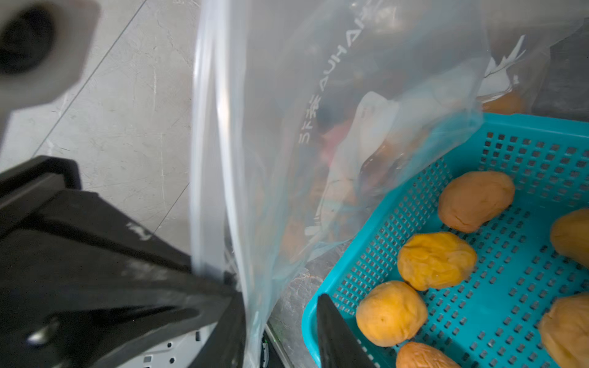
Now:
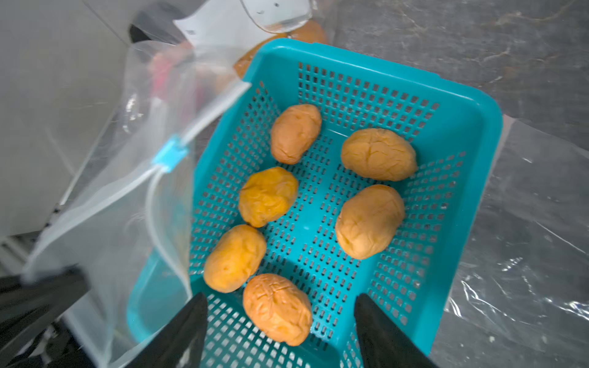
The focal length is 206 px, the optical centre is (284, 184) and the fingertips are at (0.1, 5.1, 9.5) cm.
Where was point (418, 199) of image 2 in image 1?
out of view
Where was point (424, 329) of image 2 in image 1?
out of view
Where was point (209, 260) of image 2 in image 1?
[364, 305]
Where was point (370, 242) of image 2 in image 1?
out of view
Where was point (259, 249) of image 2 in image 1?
[420, 314]
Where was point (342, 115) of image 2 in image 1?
[552, 187]
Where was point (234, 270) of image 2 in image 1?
[392, 325]
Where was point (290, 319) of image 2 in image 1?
out of view
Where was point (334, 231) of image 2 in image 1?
[536, 332]
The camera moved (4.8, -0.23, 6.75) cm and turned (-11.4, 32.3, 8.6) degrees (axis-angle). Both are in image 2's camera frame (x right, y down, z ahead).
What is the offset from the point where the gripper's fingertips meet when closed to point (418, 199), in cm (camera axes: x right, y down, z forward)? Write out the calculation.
Same point in image 1: out of view, so can't triangulate
Estimated depth ≈ 24.0 cm
Right of the camera = (x − centre x) × depth / focal length = (418 − 284) × 24.0 / 206 = 15.6 cm
Down from the camera = (y − centre y) × depth / focal length = (199 − 184) × 24.0 / 206 = 1.7 cm
Offset = (right, down, depth) − fingertips = (15.6, 1.7, 24.0) − (0.1, 5.1, 9.5) = (15.5, -3.4, 14.5) cm
If I closed now, would that point be between the fingertips? no
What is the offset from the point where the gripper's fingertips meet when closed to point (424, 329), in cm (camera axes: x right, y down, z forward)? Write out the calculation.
Same point in image 1: out of view, so can't triangulate
Estimated depth ≈ 16.5 cm
Right of the camera ≈ 11.3 cm
Down from the camera ≈ 10.9 cm
Offset = (right, down, depth) − fingertips = (11.3, 10.9, 16.5) − (0.1, 5.1, 9.5) = (11.2, 5.8, 7.0) cm
If I closed now, would that point be between the fingertips? no
